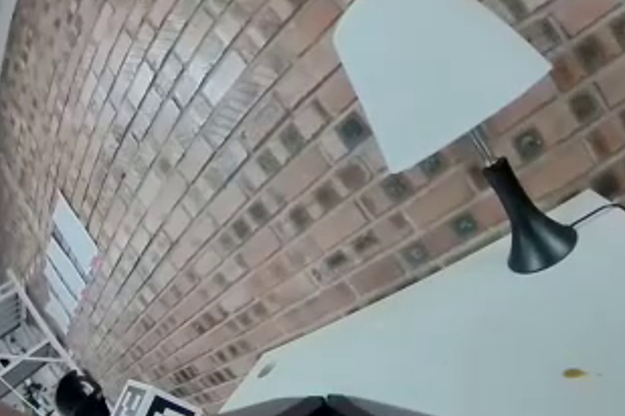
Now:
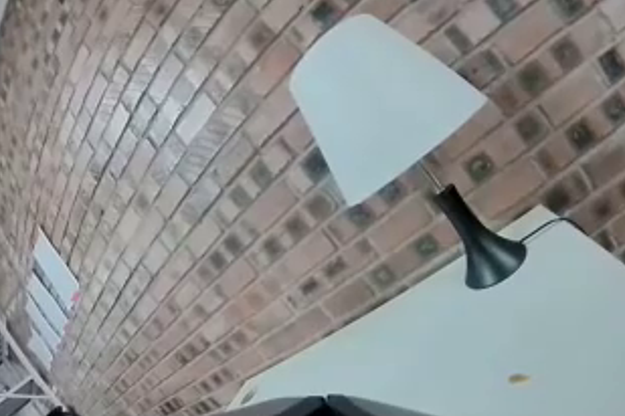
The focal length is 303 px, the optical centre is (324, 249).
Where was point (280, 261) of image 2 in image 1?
[307, 232]
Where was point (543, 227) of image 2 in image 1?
[595, 212]
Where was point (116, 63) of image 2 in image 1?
[141, 20]
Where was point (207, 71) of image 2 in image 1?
[238, 28]
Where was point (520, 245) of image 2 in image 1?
[571, 229]
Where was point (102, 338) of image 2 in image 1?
[119, 303]
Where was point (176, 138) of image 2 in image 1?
[203, 98]
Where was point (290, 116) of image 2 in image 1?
[326, 76]
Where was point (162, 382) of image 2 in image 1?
[178, 350]
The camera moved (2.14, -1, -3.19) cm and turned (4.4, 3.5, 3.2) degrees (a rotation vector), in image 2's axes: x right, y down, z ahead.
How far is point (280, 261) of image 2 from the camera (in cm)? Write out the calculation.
In image 1: (307, 232)
Lens distortion: small
Without the rotation = (307, 232) rotated by (-4.4, -3.5, -3.2) degrees = (288, 257)
Disparity in x = 288 - 280 = 8 px, too small to triangulate
Estimated depth ≈ 63.7 cm
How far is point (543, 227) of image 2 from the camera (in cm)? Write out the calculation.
In image 1: (595, 212)
Lens distortion: too large to triangulate
Estimated depth ≈ 37.3 cm
